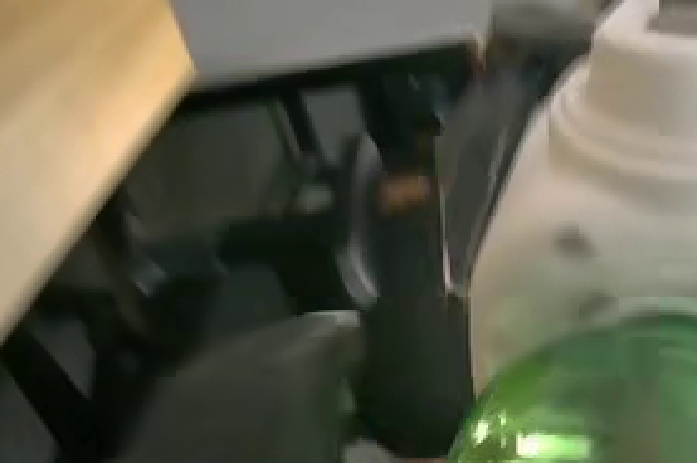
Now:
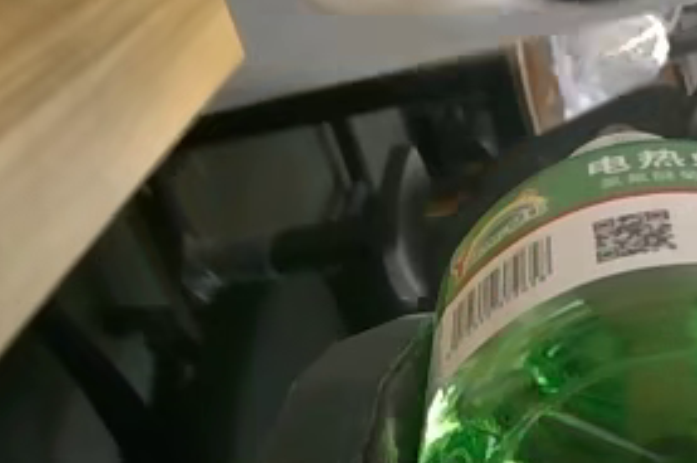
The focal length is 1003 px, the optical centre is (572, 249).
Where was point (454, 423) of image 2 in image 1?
moved
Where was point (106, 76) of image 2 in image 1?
[37, 115]
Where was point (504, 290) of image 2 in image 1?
moved
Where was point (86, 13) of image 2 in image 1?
[14, 45]
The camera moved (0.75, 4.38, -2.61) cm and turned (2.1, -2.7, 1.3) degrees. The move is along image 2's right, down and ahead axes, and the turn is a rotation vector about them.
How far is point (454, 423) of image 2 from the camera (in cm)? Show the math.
Same point in image 1: it moved, so can't triangulate
Depth ≈ 8.0 cm
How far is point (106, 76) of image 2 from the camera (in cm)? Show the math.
Same point in image 1: (37, 115)
Lens distortion: small
Without the rotation = (37, 115) rotated by (-2.1, 2.7, -1.3) degrees = (96, 166)
Shift in y = 166 - 76 = 90 px
Pixels from centre = 166 - 249 = -83 px
Depth = (focal length × move down - pixels from centre × move ahead) / shift = (1003 × 4.38 - (-83) × (-2.61)) / 90 = (4393.14 - 216.63) / 90 = 4176.51 / 90 = 46.4 cm
